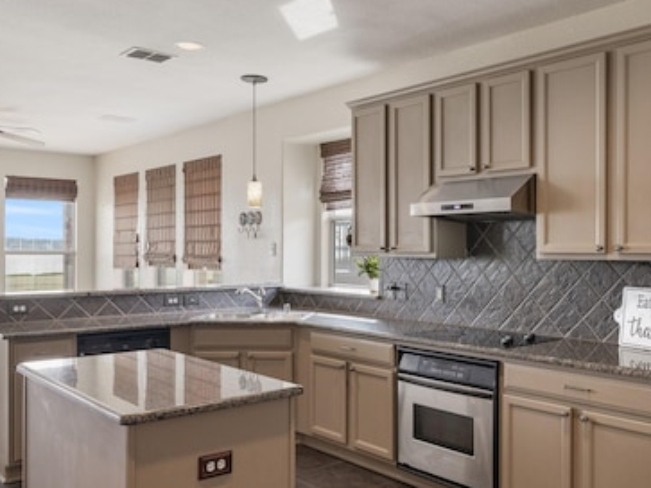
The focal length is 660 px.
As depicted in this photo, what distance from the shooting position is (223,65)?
4.87m

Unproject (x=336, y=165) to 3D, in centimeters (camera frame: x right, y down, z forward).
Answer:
(8, -66, 580)

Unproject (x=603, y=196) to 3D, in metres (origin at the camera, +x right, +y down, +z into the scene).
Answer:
(1.36, -0.22, 3.46)

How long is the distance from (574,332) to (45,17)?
352cm

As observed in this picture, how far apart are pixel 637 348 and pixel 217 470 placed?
2.33 meters

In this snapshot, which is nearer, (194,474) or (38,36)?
(194,474)

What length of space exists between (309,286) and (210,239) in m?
1.37

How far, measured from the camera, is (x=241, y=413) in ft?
7.06

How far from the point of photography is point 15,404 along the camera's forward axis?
11.9 ft

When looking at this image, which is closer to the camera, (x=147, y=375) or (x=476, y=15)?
(x=147, y=375)

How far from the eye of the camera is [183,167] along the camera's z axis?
7.25 metres

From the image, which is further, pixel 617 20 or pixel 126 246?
pixel 126 246

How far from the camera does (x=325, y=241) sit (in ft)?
19.5

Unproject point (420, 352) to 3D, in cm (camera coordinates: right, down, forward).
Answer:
(54, 63, 380)

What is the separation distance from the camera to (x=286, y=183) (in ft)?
19.3

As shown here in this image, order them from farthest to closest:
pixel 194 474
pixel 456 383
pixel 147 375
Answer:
1. pixel 456 383
2. pixel 147 375
3. pixel 194 474

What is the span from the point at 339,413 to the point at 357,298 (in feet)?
3.63

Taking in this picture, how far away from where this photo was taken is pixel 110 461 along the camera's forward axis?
76.9 inches

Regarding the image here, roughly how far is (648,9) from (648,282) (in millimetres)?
1438

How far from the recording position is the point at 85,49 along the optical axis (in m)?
4.44

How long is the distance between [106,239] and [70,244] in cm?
64

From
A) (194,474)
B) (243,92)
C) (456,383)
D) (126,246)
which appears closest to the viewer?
(194,474)

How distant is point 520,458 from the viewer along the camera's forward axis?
3.29 metres
